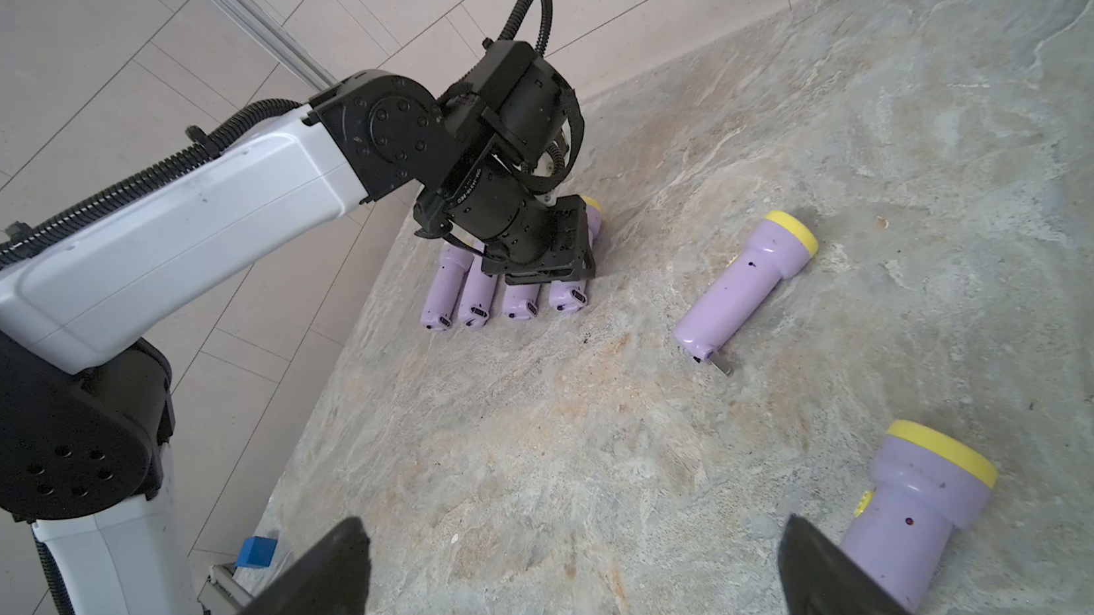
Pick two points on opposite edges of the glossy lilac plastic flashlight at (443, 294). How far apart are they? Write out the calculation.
Physical span ≈ 10.8 cm
Edges: (432, 329), (458, 248)
Apparent span = √((458 − 432)² + (329 − 248)²) = 85 px
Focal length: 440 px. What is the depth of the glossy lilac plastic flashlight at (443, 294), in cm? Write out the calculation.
Distance from the camera = focal length × physical span / apparent span = 440 × 10.8 / 85 = 55.9 cm
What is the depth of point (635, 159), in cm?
54.1
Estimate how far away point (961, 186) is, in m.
0.312
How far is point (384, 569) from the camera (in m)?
0.462
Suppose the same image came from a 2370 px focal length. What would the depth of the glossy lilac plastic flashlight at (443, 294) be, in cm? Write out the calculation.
Distance from the camera = focal length × physical span / apparent span = 2370 × 10.8 / 85 = 301.1 cm
